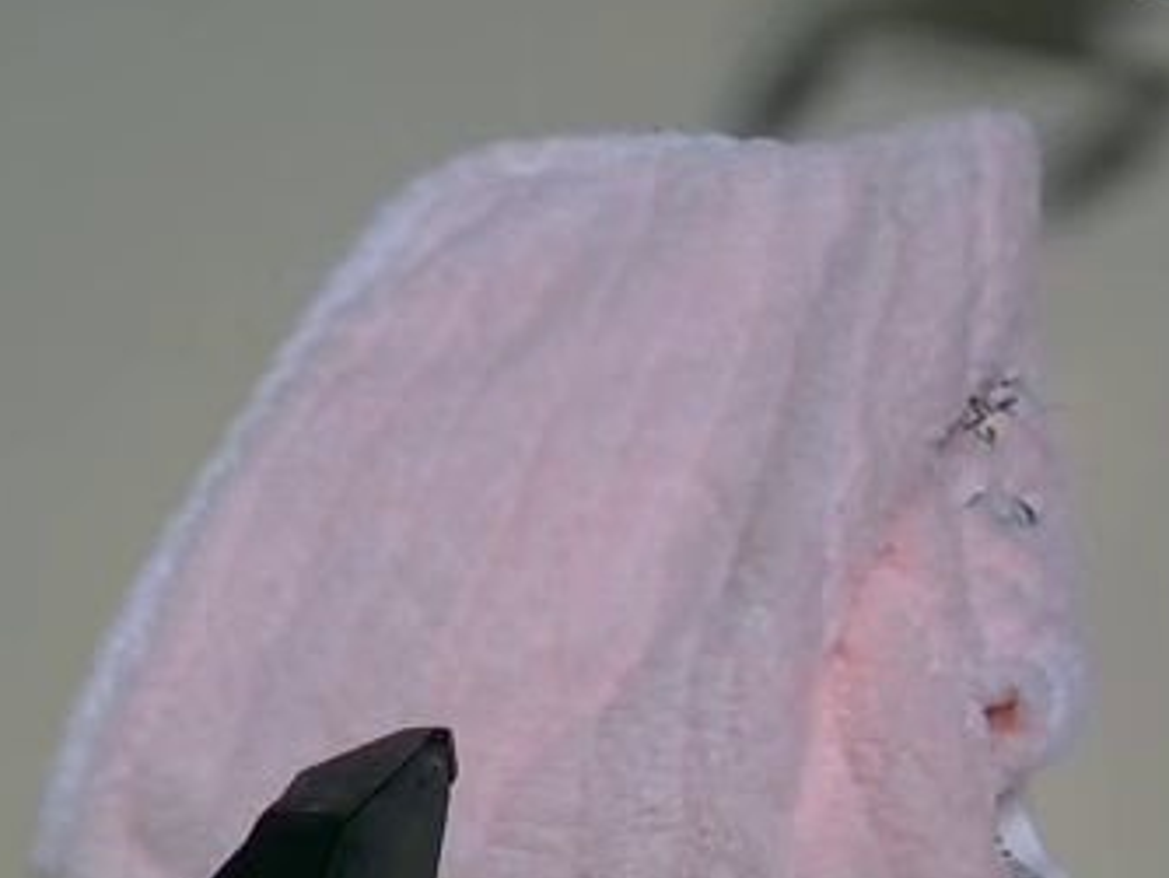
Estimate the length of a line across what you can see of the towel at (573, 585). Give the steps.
Real size ~ 14.9 cm
Endpoints: (126, 600), (1067, 569)
Size in the image = sqrt((1067 - 126)**2 + (600 - 569)**2) = 942 px
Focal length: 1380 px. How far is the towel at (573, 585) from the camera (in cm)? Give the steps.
Depth = focal length * real size / size in the image = 1380 * 14.9 / 942 = 21.8 cm
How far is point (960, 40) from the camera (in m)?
0.380
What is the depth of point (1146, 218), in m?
0.315
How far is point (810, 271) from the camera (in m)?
0.245
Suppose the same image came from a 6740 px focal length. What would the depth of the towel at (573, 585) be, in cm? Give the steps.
Depth = focal length * real size / size in the image = 6740 * 14.9 / 942 = 106.6 cm
